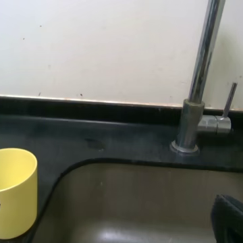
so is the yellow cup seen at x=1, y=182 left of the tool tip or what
Yes

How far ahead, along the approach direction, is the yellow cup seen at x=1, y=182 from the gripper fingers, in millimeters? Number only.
133

